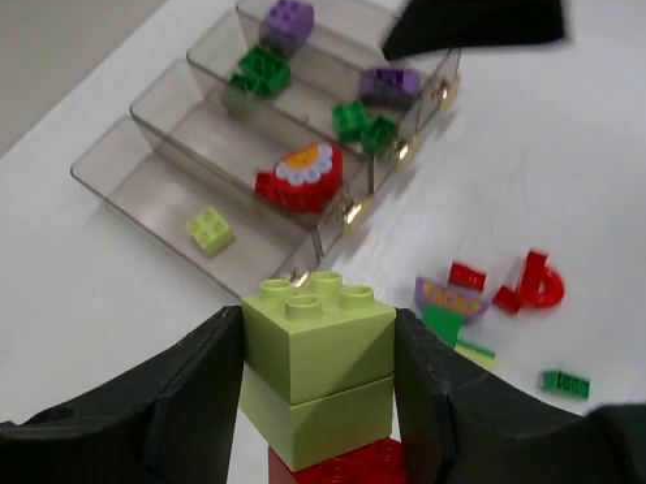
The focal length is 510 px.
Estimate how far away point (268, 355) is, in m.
0.130
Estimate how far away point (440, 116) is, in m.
0.522
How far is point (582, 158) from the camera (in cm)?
49.1
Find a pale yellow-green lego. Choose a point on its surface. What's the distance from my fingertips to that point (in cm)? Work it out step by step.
Where the fingertips would meet: at (315, 319), depth ≈ 14.9 cm
Pale yellow-green lego: at (319, 340), depth ≈ 12.2 cm
Forward = object depth - fingertip depth = 12.2 - 14.9 = -2.7 cm
Right of the fingertips ≈ 0.2 cm
Down from the fingertips ≈ 0.2 cm
Distance = sqrt(forward^2 + right^2 + down^2) = sqrt((-2.7)^2 + 0.2^2 + 0.2^2) = 2.7 cm
